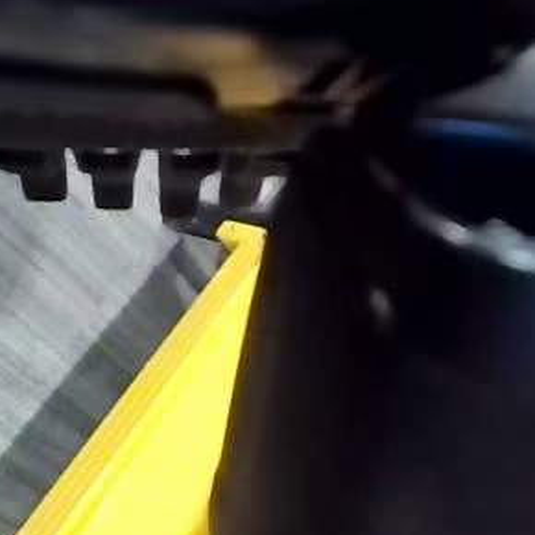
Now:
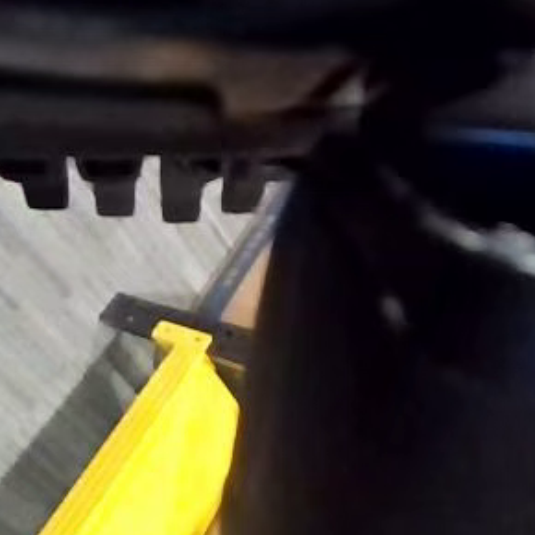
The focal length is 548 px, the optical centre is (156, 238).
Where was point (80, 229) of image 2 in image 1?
hidden
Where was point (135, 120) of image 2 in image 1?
on the gripper
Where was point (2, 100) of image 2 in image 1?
on the gripper
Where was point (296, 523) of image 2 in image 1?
on the gripper
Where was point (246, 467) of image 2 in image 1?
on the gripper
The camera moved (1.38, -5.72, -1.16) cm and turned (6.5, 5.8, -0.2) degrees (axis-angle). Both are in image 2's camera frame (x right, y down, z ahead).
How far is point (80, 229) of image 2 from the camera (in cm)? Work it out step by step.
Same point in image 1: hidden, so can't triangulate
Depth ~ 81.4 cm
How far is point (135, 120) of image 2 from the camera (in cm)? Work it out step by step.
Same point in image 1: it moves with the camera, so can't triangulate
Depth ~ 6.3 cm
